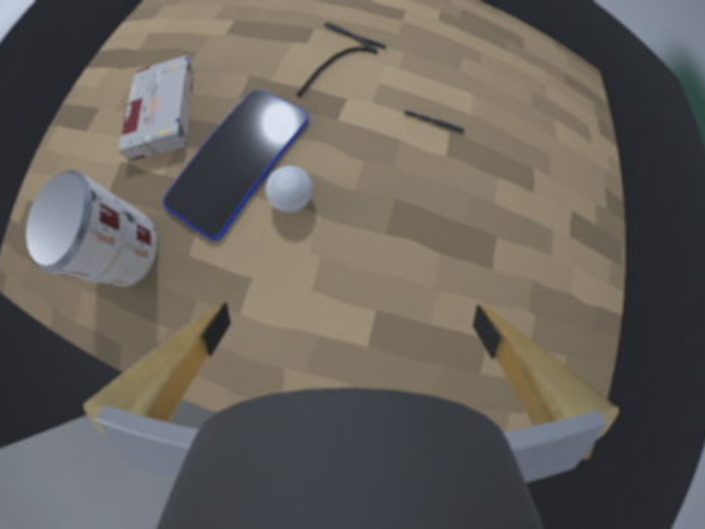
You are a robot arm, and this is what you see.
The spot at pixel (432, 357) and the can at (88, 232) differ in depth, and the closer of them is the can at (88, 232).
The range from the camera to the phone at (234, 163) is 26.6cm.
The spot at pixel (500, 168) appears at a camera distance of 30.8cm.
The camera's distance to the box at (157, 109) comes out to 24.7cm.
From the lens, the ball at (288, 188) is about 23.7cm away.
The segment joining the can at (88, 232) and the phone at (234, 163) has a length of 15.0cm.
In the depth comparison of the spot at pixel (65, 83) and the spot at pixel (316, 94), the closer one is the spot at pixel (316, 94).
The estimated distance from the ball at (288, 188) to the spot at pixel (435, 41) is 30.3cm.
